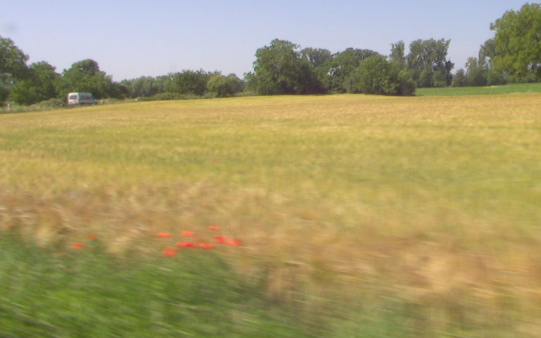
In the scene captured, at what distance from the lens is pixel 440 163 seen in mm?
10990

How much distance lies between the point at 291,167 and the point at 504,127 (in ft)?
33.5

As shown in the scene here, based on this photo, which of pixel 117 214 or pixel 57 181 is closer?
pixel 117 214

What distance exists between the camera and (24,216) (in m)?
6.95

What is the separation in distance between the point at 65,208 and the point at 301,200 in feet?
9.53

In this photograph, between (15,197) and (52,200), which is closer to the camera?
(52,200)

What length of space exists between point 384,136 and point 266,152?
4175 mm

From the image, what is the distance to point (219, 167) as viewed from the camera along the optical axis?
40.0 feet

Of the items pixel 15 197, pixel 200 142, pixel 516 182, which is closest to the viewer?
pixel 15 197

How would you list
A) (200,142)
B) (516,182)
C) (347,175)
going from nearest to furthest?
1. (516,182)
2. (347,175)
3. (200,142)

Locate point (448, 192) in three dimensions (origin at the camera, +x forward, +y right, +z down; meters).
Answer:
(8.06, 2.63, 0.34)

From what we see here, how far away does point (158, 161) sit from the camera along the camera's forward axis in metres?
15.1

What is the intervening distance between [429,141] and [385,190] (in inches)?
297

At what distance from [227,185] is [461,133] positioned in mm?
9540

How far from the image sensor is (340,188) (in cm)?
857

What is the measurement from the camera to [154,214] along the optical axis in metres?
6.75

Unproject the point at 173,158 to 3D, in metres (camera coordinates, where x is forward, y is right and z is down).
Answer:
(14.92, -2.41, -0.28)

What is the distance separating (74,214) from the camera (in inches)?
257

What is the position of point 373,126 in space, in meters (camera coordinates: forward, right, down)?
(21.86, 4.09, -1.60)

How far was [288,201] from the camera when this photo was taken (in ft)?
25.1

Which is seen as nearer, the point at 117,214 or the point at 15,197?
the point at 117,214

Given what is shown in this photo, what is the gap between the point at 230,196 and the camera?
26.3 ft

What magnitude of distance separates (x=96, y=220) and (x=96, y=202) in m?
1.25
